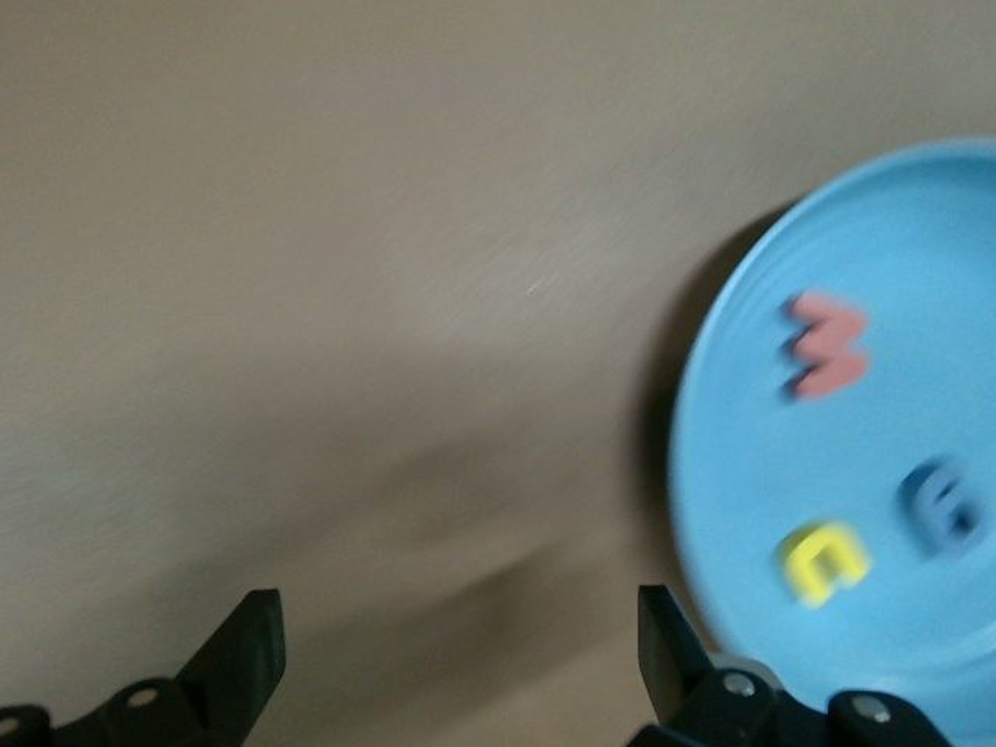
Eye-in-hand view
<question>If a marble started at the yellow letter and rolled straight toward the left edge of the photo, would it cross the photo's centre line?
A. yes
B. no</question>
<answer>A</answer>
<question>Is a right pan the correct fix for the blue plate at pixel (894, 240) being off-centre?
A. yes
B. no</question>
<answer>A</answer>
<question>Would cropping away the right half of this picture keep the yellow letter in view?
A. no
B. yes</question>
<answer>A</answer>
